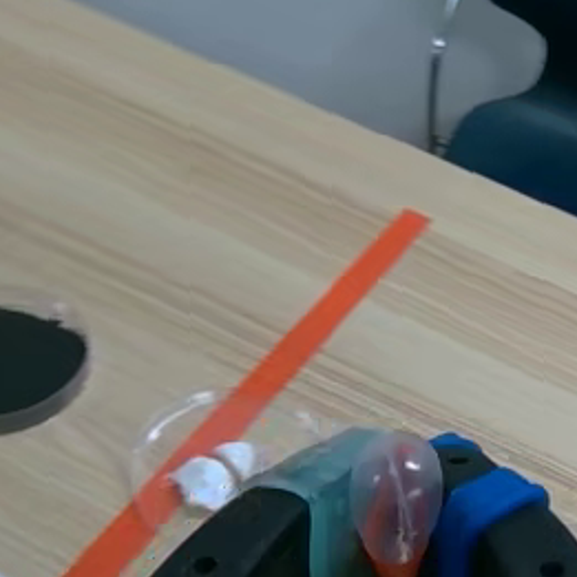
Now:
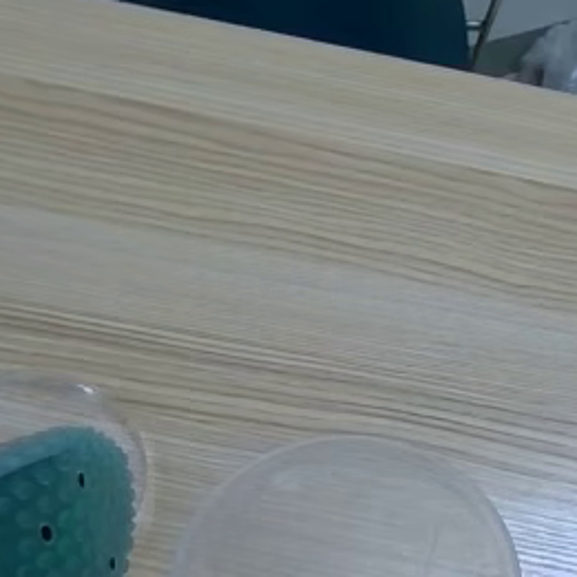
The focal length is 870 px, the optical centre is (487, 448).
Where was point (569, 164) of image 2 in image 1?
out of view
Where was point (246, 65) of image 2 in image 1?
out of view
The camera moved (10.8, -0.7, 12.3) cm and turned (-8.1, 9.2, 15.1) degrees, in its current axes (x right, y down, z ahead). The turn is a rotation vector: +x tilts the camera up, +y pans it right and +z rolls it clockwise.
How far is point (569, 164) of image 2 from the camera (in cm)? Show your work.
Same point in image 1: out of view, so can't triangulate
Depth by eye ≈ 41.7 cm
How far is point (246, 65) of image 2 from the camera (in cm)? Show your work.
Same point in image 1: out of view, so can't triangulate
Depth by eye ≈ 41.9 cm
